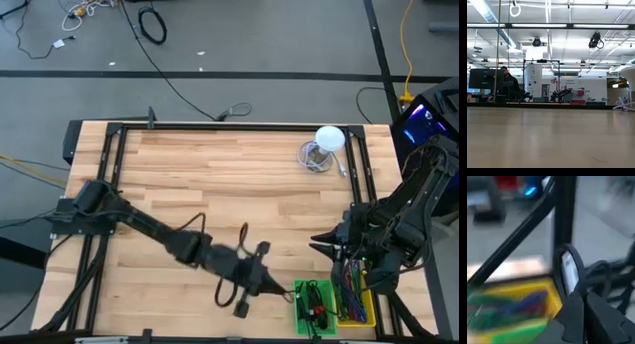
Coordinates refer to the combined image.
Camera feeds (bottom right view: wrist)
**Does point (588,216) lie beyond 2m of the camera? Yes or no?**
yes

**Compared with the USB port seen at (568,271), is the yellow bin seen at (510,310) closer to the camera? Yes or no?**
yes

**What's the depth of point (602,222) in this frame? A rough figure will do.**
322cm

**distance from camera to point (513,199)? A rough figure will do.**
389cm

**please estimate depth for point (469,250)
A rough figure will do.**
249cm

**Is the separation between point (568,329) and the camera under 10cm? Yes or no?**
yes

